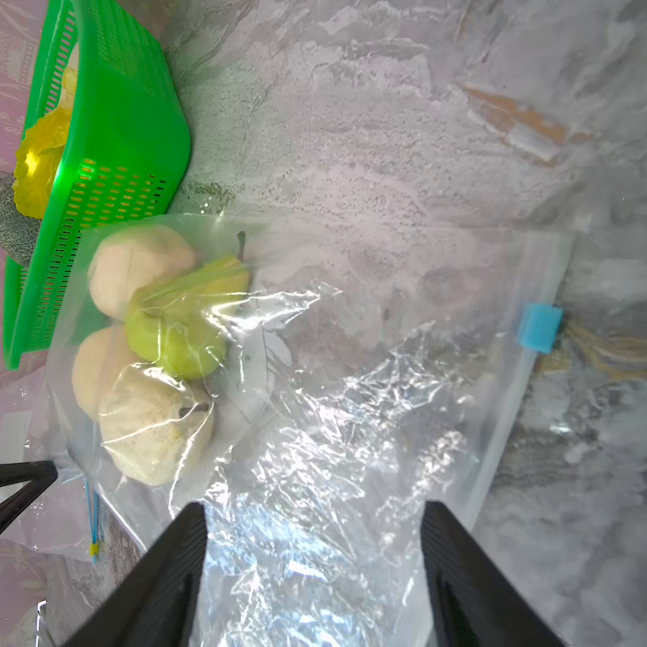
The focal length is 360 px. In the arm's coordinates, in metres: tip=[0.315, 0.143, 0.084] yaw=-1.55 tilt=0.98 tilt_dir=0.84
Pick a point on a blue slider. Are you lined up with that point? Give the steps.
Blue slider: at (540, 328)
Going straight down, the gripper lands at: (447, 474)
Error right in the image ~ 0.036 m
Error up in the image ~ 0.052 m
Image right, in the arm's axes = (cos(yaw), sin(yaw)) = (cos(-1.55), sin(-1.55)) = (0.021, -1.000)
Image up, in the arm's axes = (-sin(yaw), cos(yaw)) = (1.000, 0.021)
Move = error right * image right + error up * image up = 0.036 * (0.021, -1.000) + 0.052 * (1.000, 0.021) = (0.053, -0.035) m
Goal = tip + move = (0.315, 0.143) + (0.053, -0.035) = (0.368, 0.108) m
Distance to move = sqrt(0.053**2 + (-0.035)**2) = 0.064 m
Lined up (within 0.02 m)? 0.064 >= 0.02, so no
